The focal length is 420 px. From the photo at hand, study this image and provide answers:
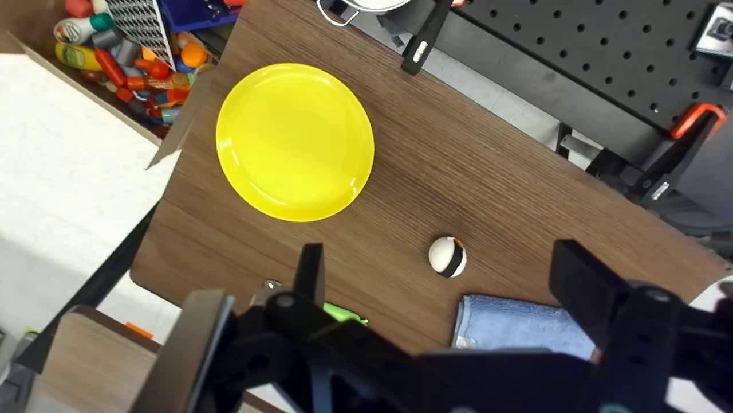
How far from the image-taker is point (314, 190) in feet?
1.710

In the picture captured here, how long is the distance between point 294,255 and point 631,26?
44.3cm

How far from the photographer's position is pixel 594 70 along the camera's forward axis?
1.314ft

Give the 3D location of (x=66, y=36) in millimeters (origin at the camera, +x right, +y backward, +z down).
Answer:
(-853, -1195, -488)

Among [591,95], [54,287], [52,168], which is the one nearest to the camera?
[591,95]

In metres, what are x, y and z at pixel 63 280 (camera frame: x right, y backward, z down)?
(-1.248, -1.727, 0.295)

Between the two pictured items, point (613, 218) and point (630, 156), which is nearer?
point (630, 156)

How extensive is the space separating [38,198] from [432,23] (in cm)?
181.2

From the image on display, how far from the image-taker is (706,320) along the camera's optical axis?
113 millimetres

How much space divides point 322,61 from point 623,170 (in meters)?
0.353

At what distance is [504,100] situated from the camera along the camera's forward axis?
18.75 inches

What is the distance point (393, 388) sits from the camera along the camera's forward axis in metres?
0.077

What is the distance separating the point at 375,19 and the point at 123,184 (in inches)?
55.76

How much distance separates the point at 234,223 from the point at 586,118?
0.430 metres

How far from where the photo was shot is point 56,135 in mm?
1507

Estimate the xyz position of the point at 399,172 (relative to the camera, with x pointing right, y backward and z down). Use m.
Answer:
(0.039, -0.507, -0.043)

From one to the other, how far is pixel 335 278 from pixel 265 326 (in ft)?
1.507

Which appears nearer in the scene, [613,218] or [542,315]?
[613,218]

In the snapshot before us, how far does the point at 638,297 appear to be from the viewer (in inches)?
4.57

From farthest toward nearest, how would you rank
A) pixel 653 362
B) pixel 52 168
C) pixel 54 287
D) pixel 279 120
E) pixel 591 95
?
1. pixel 54 287
2. pixel 52 168
3. pixel 279 120
4. pixel 591 95
5. pixel 653 362

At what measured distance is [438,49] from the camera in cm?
42.3

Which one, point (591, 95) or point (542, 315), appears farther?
point (542, 315)

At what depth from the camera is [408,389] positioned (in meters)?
0.076
